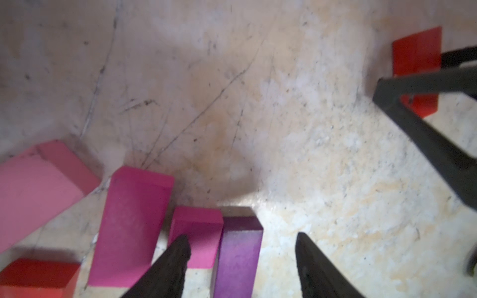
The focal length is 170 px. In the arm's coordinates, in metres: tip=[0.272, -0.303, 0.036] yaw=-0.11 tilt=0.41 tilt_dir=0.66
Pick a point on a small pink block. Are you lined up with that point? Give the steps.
Small pink block: pixel (198, 232)
Spot straight below the gripper: (234, 226)
Gap right in the image ≈ -0.022 m
Gap up in the image ≈ 0.003 m
Image right, in the arm's axes = (cos(yaw), sin(yaw)) = (cos(-0.11), sin(-0.11)) = (0.994, -0.110)
Image up, in the arm's axes = (-sin(yaw), cos(yaw)) = (0.110, 0.994)
Move = gap right × image right + gap up × image up = -0.022 × (0.994, -0.110) + 0.003 × (0.110, 0.994) = (-0.022, 0.005) m
Target = tip + move = (0.272, -0.303) + (-0.022, 0.005) = (0.250, -0.298) m
Distance to move = √((-0.022)² + 0.005²) = 0.023 m
Lined up (within 0.02 m)? 0.023 ≥ 0.02, so no
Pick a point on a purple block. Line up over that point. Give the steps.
Purple block: pixel (237, 258)
Spot straight below the gripper: (234, 226)
Gap right in the image ≈ 0.002 m
Gap up in the image ≈ -0.021 m
Image right, in the arm's axes = (cos(yaw), sin(yaw)) = (cos(-0.11), sin(-0.11)) = (0.994, -0.110)
Image up, in the arm's axes = (-sin(yaw), cos(yaw)) = (0.110, 0.994)
Move = gap right × image right + gap up × image up = 0.002 × (0.994, -0.110) + (-0.021) × (0.110, 0.994) = (0.000, -0.021) m
Target = tip + move = (0.272, -0.303) + (0.000, -0.021) = (0.272, -0.324) m
Distance to move = √(0.000² + (-0.021)²) = 0.021 m
Lined up before moving (within 0.02 m)? 0.021 ≥ 0.02, so no
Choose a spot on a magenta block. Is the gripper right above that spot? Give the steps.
Magenta block: pixel (128, 226)
Spot straight below the gripper: (234, 226)
Gap right in the image ≈ -0.057 m
Gap up in the image ≈ 0.014 m
Image right, in the arm's axes = (cos(yaw), sin(yaw)) = (cos(-0.11), sin(-0.11)) = (0.994, -0.110)
Image up, in the arm's axes = (-sin(yaw), cos(yaw)) = (0.110, 0.994)
Move = gap right × image right + gap up × image up = -0.057 × (0.994, -0.110) + 0.014 × (0.110, 0.994) = (-0.055, 0.020) m
Target = tip + move = (0.272, -0.303) + (-0.055, 0.020) = (0.217, -0.283) m
Distance to move = √((-0.055)² + 0.020²) = 0.059 m
Lined up (within 0.02 m)? 0.059 ≥ 0.02, so no
